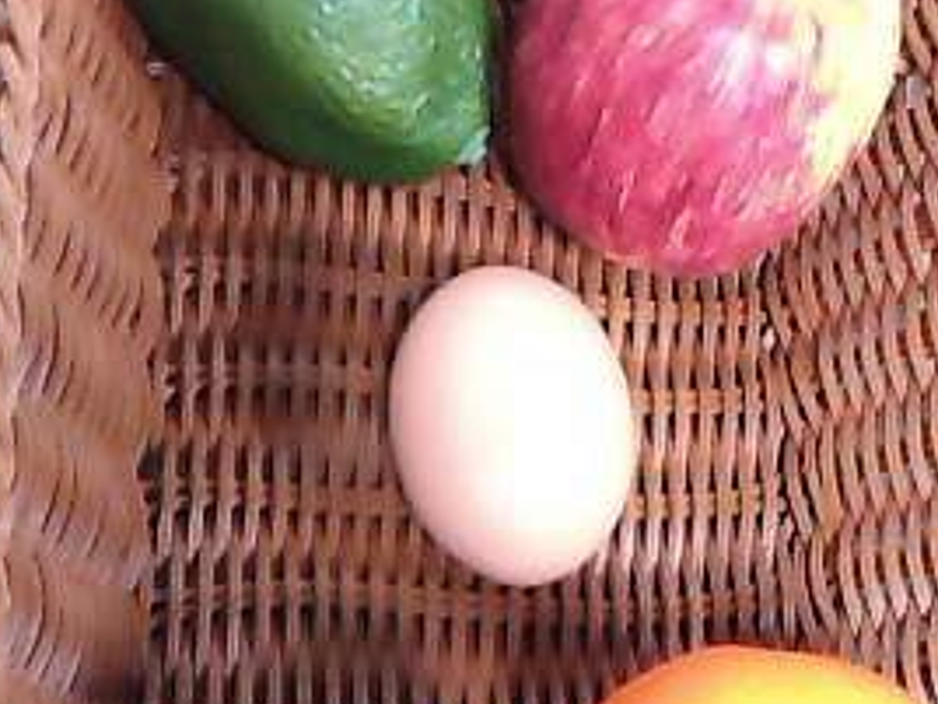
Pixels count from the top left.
### Using screen coordinates where y increases downward, is the dy needed to move a cursor from the red-yellow apple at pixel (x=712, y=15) to the egg at pixel (x=509, y=394) negative or positive?
Positive.

### Suppose a hand passes sideways just in front of the lens, blocking the red-yellow apple earlier than the egg at pixel (x=509, y=394). From which side, left or right, did it enter?
Right.

### Reading the scene left to right like a line of text, which comes first, the egg at pixel (x=509, y=394) or the red-yellow apple?
The egg.

